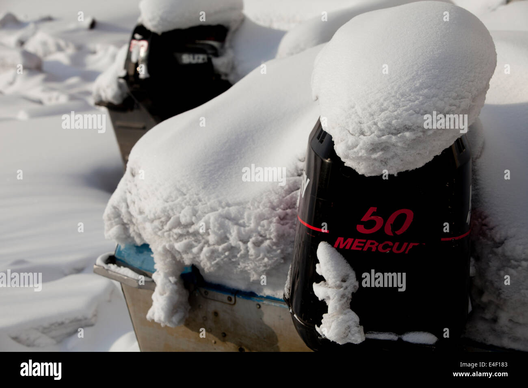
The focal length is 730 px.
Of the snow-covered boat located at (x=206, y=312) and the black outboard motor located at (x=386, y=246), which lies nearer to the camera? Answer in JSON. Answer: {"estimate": "black outboard motor"}
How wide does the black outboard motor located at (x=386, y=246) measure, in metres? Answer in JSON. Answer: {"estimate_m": 0.37}
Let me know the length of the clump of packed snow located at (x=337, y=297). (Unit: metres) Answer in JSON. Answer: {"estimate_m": 0.21}
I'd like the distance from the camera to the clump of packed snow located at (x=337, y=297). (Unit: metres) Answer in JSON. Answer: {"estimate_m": 1.47}
